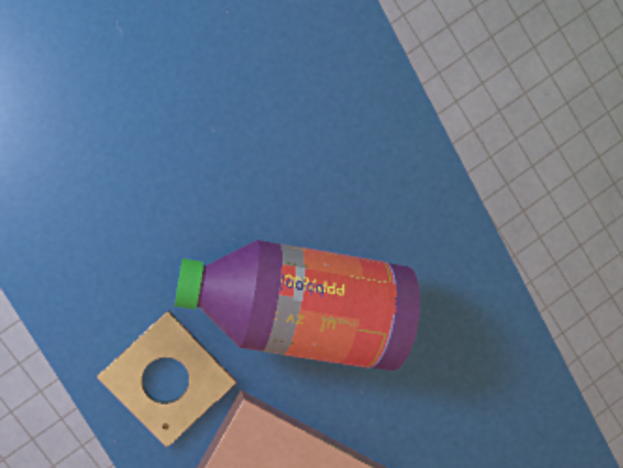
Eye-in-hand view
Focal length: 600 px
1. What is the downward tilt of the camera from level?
Roughly 78°.
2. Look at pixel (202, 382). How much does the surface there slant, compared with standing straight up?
Roughly 90°.
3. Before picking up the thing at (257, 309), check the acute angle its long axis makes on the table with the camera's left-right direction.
Roughly 10°.
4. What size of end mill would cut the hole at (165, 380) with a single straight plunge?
Roughly 3 centimetres.
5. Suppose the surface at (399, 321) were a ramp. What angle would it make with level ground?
Roughly 2°.
